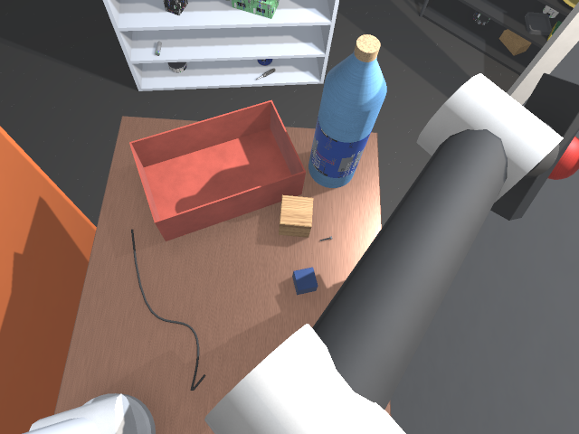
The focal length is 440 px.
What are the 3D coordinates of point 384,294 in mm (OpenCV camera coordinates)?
(56, 45, 257)

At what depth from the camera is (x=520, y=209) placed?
0.50 meters

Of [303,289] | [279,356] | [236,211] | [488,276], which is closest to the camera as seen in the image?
[279,356]

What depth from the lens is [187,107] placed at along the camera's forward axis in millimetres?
1987

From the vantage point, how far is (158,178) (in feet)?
2.60

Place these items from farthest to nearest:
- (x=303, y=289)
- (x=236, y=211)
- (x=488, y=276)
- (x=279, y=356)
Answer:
(x=488, y=276), (x=236, y=211), (x=303, y=289), (x=279, y=356)

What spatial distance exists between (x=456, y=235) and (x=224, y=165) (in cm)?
58.0

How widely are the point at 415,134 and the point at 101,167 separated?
1.39 m

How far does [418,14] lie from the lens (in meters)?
2.30

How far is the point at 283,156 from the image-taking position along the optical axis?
82.3 cm

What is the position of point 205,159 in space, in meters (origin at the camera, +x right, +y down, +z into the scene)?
(-0.157, -0.108, 0.814)

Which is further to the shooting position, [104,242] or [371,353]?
[104,242]

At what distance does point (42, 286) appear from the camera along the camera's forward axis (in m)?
1.12

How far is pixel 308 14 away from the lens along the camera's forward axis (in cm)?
175.1

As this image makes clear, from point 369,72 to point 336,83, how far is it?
4.8 centimetres

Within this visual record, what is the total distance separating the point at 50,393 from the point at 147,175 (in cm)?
79.8

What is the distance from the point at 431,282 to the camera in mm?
270

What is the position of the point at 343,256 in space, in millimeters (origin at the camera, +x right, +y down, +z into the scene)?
(94, 68, 759)

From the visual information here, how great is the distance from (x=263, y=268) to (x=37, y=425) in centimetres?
37.7

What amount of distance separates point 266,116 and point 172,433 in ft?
1.80

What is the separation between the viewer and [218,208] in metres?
0.71

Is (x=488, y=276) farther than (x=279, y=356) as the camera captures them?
Yes

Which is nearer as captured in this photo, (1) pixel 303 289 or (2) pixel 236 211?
(1) pixel 303 289
